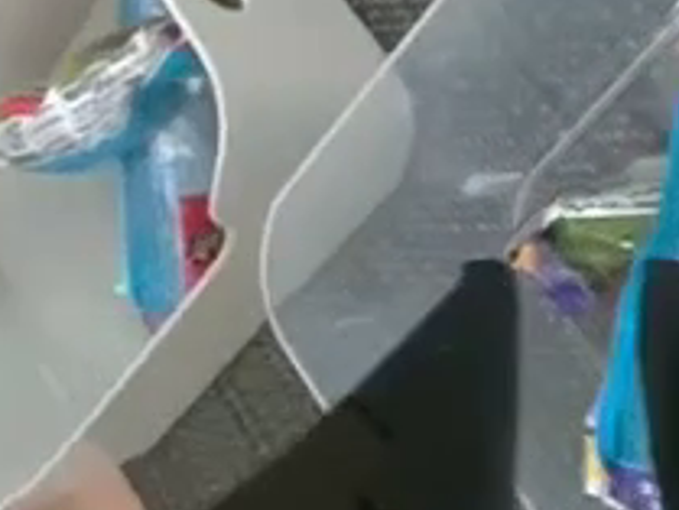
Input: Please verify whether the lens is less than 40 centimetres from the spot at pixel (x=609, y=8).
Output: yep
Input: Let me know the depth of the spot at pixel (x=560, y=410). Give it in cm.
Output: 24.8 centimetres
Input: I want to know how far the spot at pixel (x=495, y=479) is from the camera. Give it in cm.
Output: 7.9 centimetres
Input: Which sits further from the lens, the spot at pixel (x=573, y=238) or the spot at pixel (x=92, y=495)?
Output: the spot at pixel (x=92, y=495)
